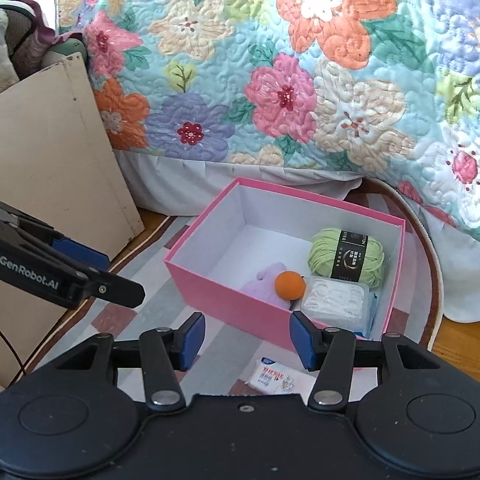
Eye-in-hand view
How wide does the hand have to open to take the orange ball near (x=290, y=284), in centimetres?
4.4 cm.

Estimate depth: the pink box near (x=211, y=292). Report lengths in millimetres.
343 mm.

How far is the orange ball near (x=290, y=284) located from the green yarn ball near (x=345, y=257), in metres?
0.091 m.

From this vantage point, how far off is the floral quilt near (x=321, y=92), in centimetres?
31.1 cm.

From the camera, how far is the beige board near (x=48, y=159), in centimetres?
32.4 cm.

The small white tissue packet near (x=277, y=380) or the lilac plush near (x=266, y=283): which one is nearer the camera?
The small white tissue packet.

